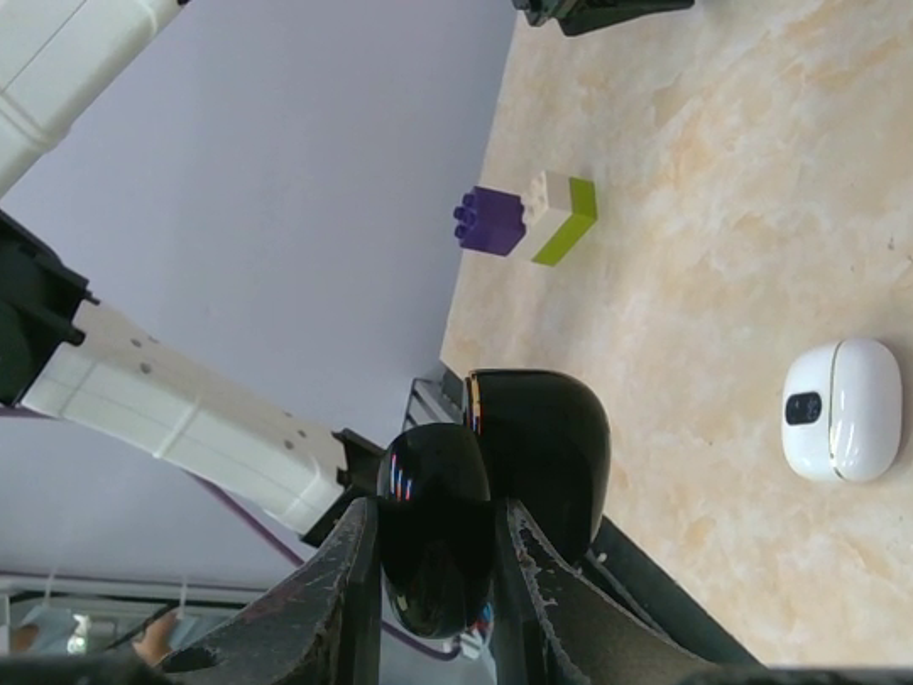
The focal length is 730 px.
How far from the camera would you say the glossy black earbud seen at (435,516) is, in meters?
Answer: 0.130 m
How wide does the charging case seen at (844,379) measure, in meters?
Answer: 0.041 m
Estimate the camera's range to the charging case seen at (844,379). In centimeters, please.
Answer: 26.1 cm
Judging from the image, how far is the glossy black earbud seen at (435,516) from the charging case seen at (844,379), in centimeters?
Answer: 19.6 cm
